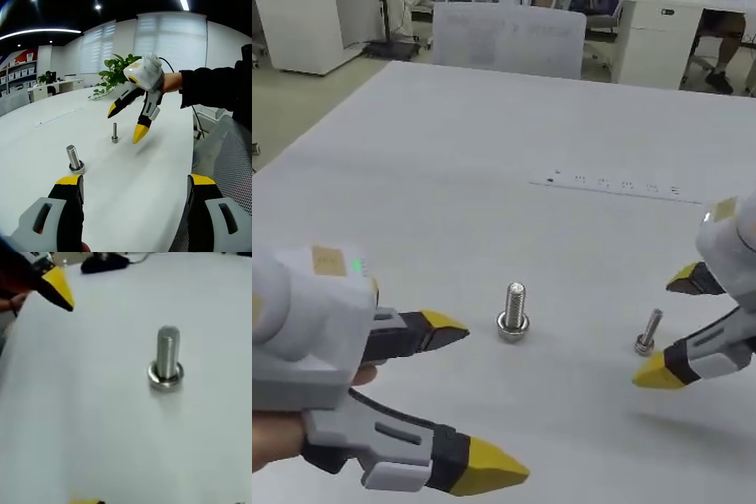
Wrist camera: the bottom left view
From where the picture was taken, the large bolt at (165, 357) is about nineteen centimetres away.
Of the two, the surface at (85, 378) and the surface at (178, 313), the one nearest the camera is the surface at (85, 378).
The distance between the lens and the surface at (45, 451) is twenty centimetres.
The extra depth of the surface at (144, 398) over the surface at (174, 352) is three centimetres.
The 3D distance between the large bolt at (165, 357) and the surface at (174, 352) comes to one centimetre.
